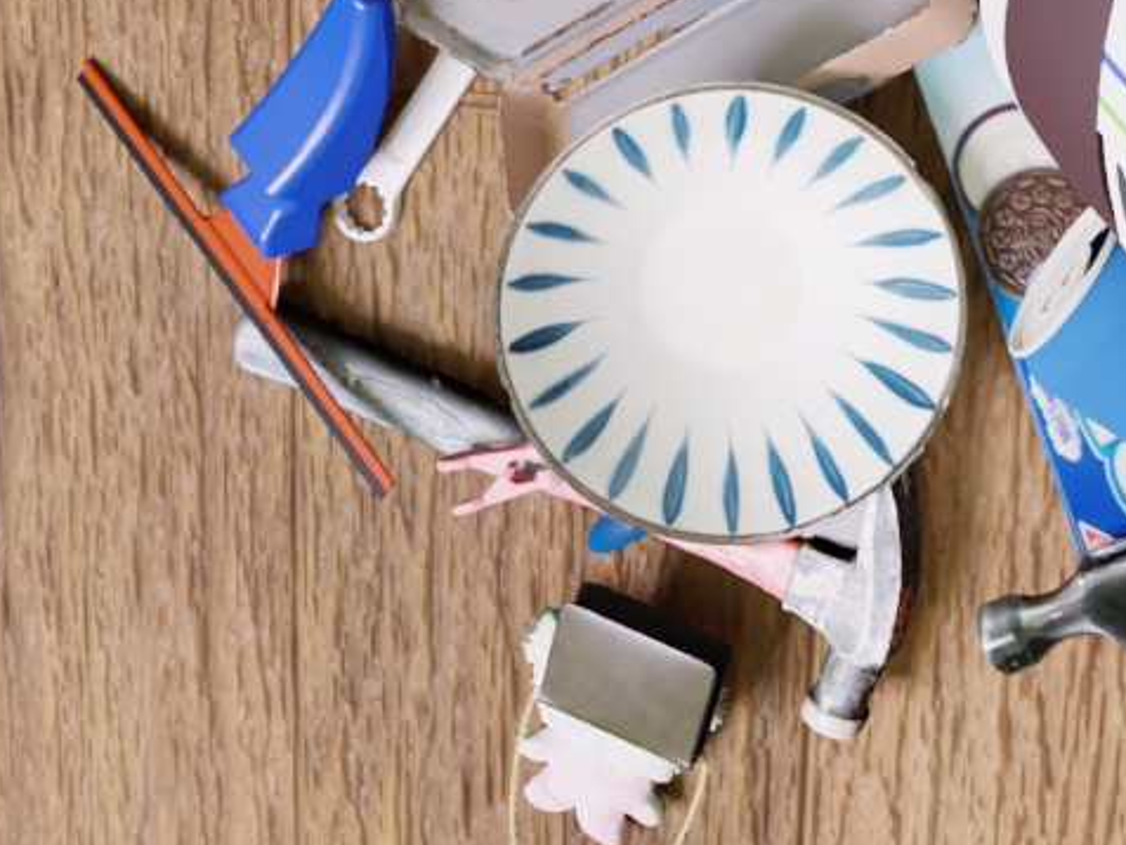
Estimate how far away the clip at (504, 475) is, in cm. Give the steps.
Edges: (451, 512), (577, 495)
True span across the line of sight ~ 5.3 cm
Span in pixels = sqrt((577 - 451)**2 + (512 - 495)**2) = 127 px
Focal length ~ 2170 px
Distance from the camera = focal length * true span / span in pixels = 2170 * 5.3 / 127 = 90.6 cm
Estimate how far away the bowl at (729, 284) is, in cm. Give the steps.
Edges: (491, 311), (967, 311)
True span across the line of sight ~ 18.4 cm
Span in pixels = 967 - 491 = 476 px
Distance from the camera = focal length * true span / span in pixels = 2170 * 18.4 / 476 = 83.9 cm
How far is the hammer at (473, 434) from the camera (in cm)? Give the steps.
Edges: (234, 360), (919, 546)
True span across the line of sight ~ 30.3 cm
Span in pixels = sqrt((919 - 234)**2 + (546 - 360)**2) = 710 px
Distance from the camera = focal length * true span / span in pixels = 2170 * 30.3 / 710 = 92.6 cm
